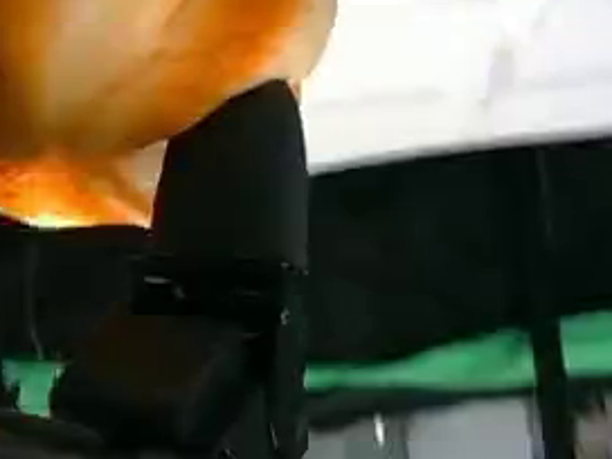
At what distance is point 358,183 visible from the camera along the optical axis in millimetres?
798

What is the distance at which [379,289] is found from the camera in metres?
0.786

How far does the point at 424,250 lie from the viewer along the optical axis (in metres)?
0.791

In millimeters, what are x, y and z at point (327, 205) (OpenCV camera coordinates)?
(16, -21, 795)

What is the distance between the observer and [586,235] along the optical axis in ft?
2.626

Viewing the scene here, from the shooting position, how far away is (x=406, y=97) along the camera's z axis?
0.383 meters

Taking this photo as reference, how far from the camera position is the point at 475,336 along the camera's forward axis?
78.3 centimetres

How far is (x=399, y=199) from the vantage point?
796mm

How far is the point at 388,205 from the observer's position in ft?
2.611

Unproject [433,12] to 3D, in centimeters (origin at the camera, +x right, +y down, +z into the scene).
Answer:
(4.0, -7.1, 29.9)

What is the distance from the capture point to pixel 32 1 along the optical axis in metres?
0.089
